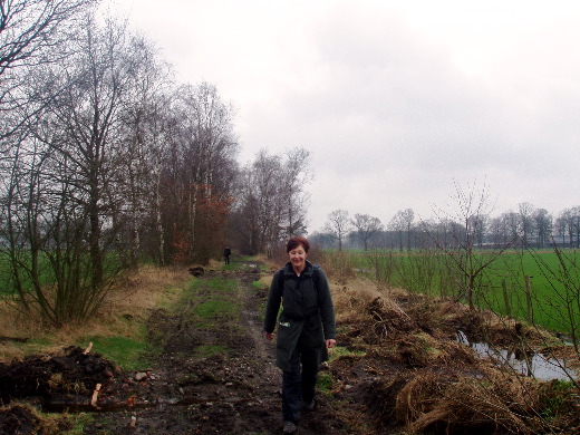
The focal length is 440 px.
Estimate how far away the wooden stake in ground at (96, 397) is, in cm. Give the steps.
Opposite edges: (98, 383), (93, 407)
True span: about 31.1 cm
Apparent span = sqrt((98 - 93)^2 + (407 - 383)^2) = 25 px
Depth = focal length * true span / apparent span = 440 * 31.1 / 25 = 547.4 cm
